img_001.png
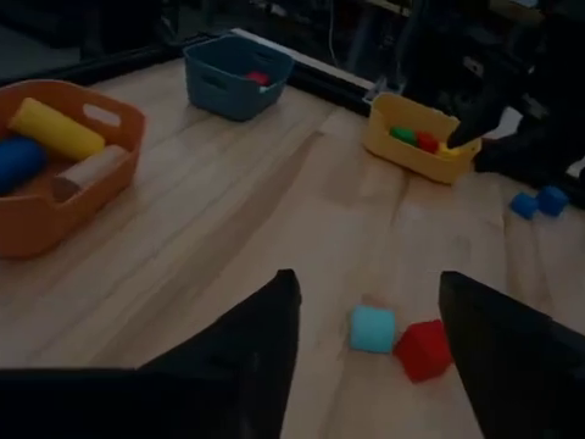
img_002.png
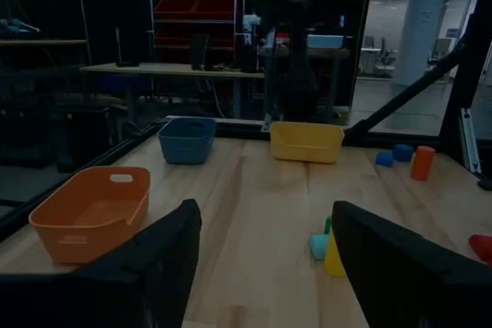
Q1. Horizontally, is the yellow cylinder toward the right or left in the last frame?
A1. right

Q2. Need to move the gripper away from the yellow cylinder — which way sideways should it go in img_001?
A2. right

